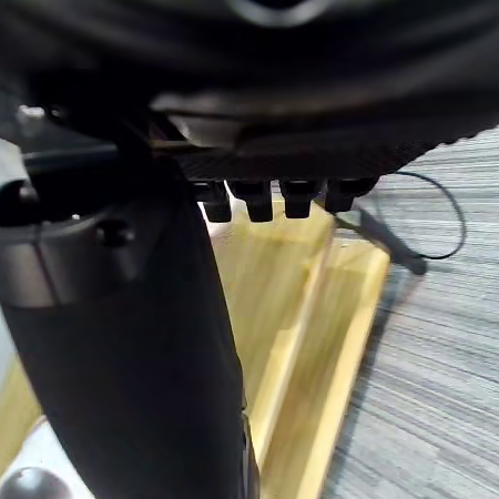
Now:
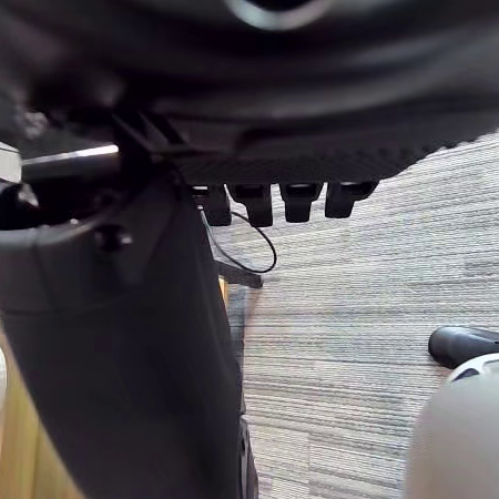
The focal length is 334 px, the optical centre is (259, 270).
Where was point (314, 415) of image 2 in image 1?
[452, 432]
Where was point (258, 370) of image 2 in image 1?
[394, 363]
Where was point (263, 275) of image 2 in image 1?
[431, 262]
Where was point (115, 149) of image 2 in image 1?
moved
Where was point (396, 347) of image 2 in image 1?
out of view
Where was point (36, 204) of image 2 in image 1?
on the gripper
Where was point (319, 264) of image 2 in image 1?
out of view
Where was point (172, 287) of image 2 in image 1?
on the gripper
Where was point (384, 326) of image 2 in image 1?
out of view
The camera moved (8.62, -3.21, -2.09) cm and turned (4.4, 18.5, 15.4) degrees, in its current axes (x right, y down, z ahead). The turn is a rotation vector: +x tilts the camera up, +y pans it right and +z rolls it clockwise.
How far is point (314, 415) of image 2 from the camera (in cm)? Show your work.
Match in image 1: (452, 432)
Lens distortion: small
Corrected for the turn = (452, 432) rotated by (-4.4, -18.5, -15.4) degrees = (366, 402)
Disparity in x = 366 - 314 = 52 px
Pixels from centre = 366 - 259 = 107 px
Depth = (focal length * move right - pixels from centre * move ahead) / disparity = (334 * 8.62 - 107 * (-2.09)) / 52 = (2879.08 - (-223.63)) / 52 = 3102.71 / 52 = 59.7 cm
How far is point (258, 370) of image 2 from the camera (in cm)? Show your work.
Match in image 1: (394, 363)
Lens distortion: small
Corrected for the turn = (394, 363) rotated by (-4.4, -18.5, -15.4) degrees = (303, 359)
Disparity in x = 303 - 258 = 45 px
Pixels from centre = 303 - 259 = 44 px
Depth = (focal length * move right - pixels from centre * move ahead) / disparity = (334 * 8.62 - 44 * (-2.09)) / 45 = (2879.08 - (-91.96)) / 45 = 2971.04 / 45 = 66.0 cm
